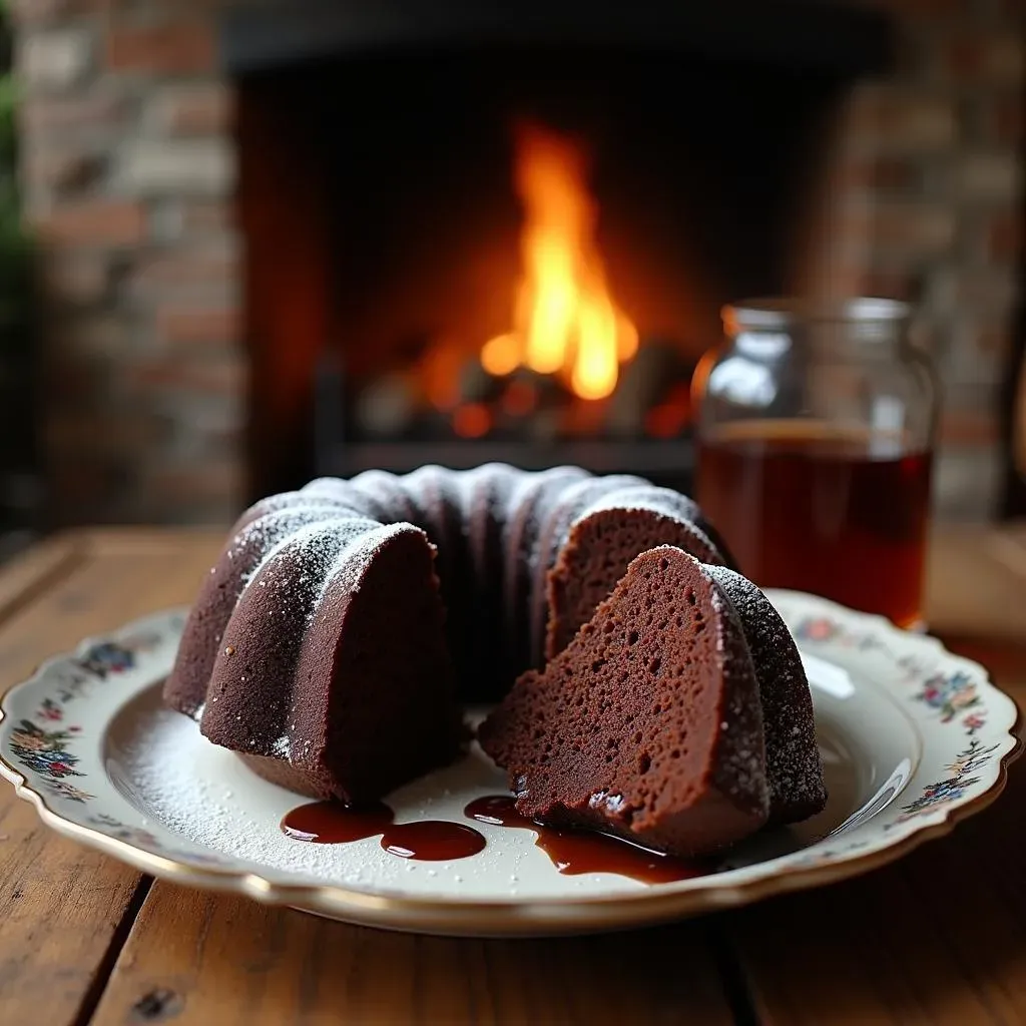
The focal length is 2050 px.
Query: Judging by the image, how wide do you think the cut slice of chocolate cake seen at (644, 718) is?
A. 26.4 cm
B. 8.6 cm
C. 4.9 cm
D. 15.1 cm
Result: B
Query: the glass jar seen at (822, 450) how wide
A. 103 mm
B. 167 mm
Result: A
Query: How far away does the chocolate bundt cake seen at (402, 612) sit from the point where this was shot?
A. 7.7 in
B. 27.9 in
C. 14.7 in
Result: B
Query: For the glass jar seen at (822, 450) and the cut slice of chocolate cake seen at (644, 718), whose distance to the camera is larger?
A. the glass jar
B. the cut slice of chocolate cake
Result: A
